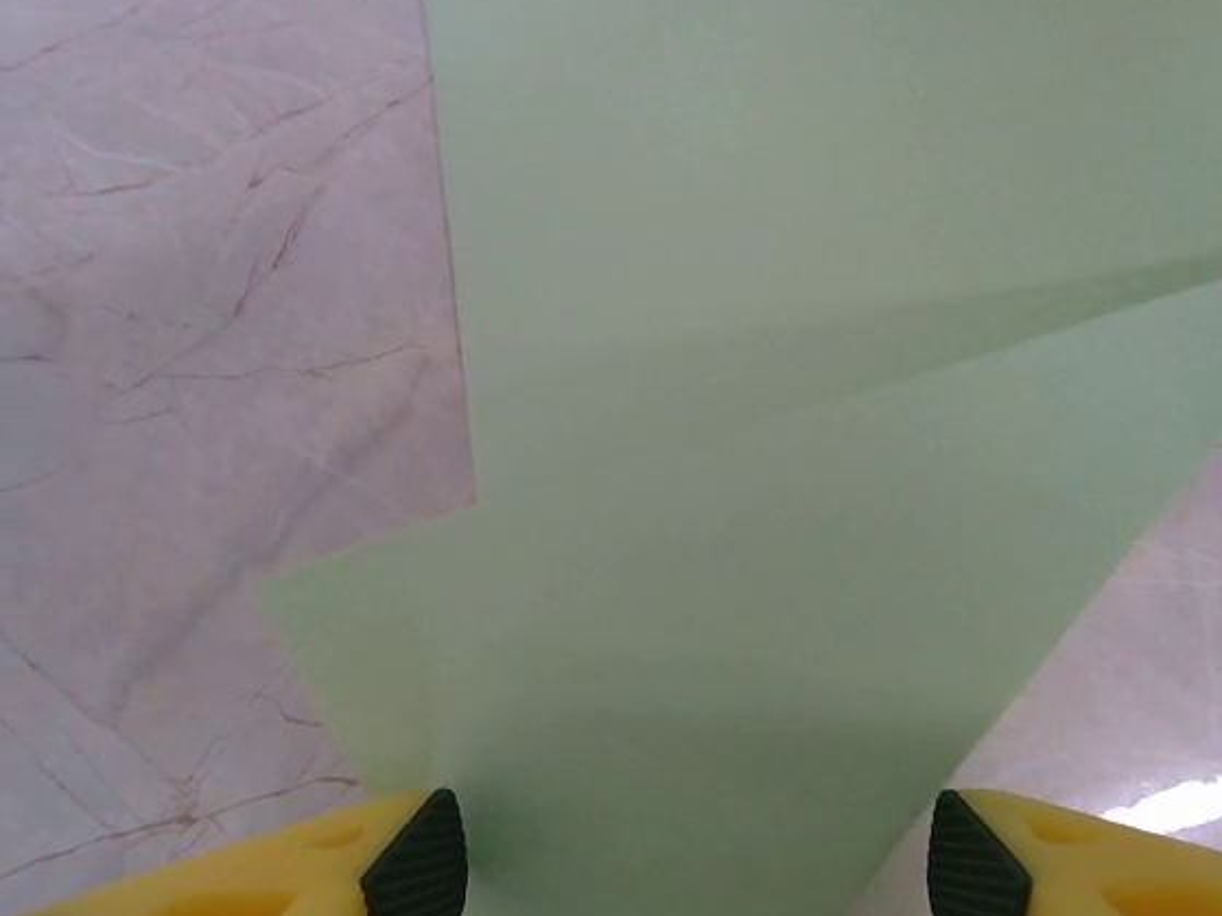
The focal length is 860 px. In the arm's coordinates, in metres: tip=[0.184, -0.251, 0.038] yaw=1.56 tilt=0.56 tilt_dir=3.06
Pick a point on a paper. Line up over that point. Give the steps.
Paper: at (871, 296)
Spot straight below the gripper: (685, 789)
Offset right in the image ≈ 0.026 m
Offset up in the image ≈ 0.068 m
Image right, in the arm's axes = (cos(yaw), sin(yaw)) = (cos(1.56), sin(1.56)) = (0.011, 1.000)
Image up, in the arm's axes = (-sin(yaw), cos(yaw)) = (-1.000, 0.011)
Move = offset right * image right + offset up * image up = 0.026 * (0.011, 1.000) + 0.068 * (-1.000, 0.011) = (-0.068, 0.027) m
Target = tip + move = (0.184, -0.251) + (-0.068, 0.027) = (0.116, -0.224) m
Distance to move = sqrt((-0.068)^2 + 0.027^2) = 0.073 m
Lined up already (within 0.02 m)? 0.073 >= 0.02, so no
